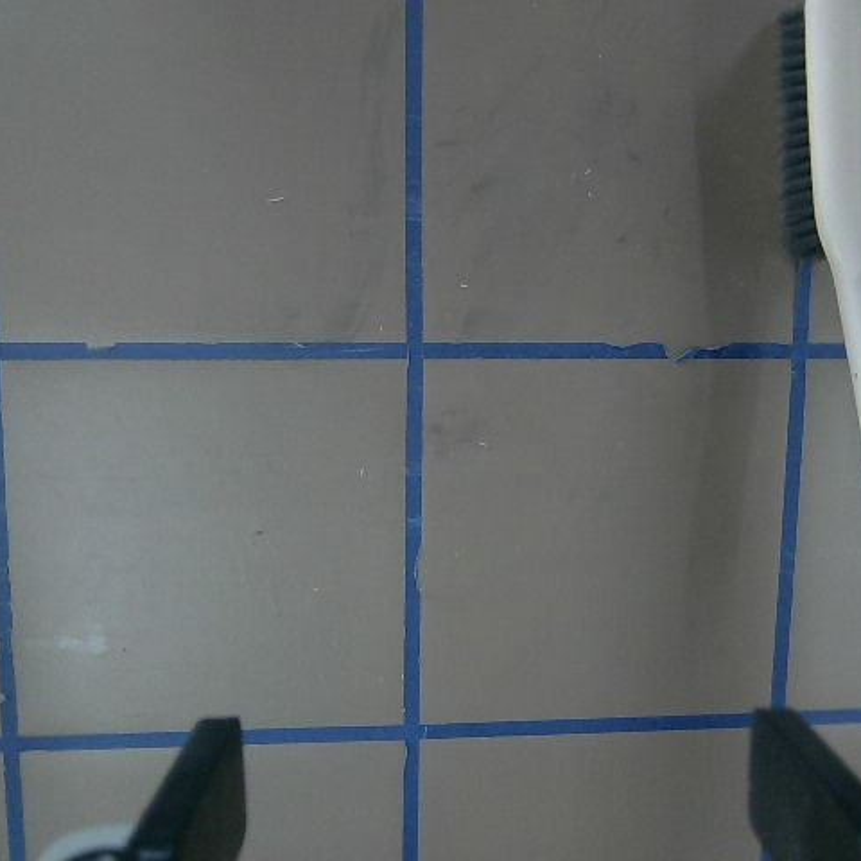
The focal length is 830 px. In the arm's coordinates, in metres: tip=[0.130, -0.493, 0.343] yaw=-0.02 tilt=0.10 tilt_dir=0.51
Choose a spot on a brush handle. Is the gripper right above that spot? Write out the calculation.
Brush handle: pixel (843, 61)
Spot straight below the gripper: (408, 497)
Gap right in the image ≈ 0.230 m
Gap up in the image ≈ 0.234 m
Image right, in the arm's axes = (cos(yaw), sin(yaw)) = (cos(-0.02), sin(-0.02)) = (1.000, -0.020)
Image up, in the arm's axes = (-sin(yaw), cos(yaw)) = (0.020, 1.000)
Move = gap right × image right + gap up × image up = 0.230 × (1.000, -0.020) + 0.234 × (0.020, 1.000) = (0.235, 0.229) m
Target = tip + move = (0.130, -0.493) + (0.235, 0.229) = (0.365, -0.264) m
Distance to move = √(0.235² + 0.229²) = 0.328 m
Lined up (within 0.02 m)? 0.328 ≥ 0.02, so no
